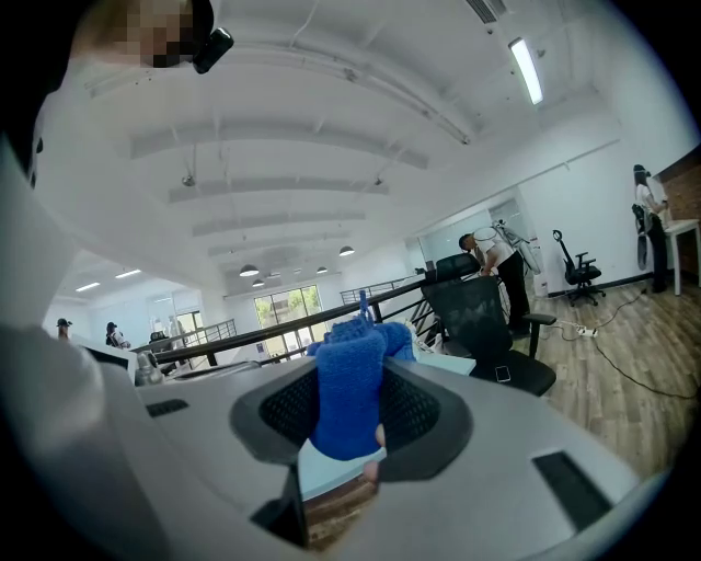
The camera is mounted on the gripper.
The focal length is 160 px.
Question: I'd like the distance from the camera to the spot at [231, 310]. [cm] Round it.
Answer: 527 cm, roughly.

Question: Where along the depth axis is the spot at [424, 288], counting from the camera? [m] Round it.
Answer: Roughly 1.80 m from the viewpoint.

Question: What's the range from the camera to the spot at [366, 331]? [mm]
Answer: 94 mm.

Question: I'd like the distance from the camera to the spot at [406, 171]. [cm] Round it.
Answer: About 371 cm.

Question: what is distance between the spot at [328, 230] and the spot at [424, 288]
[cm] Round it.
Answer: Straight line: 476 cm.

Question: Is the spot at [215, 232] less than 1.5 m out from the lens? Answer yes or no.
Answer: No

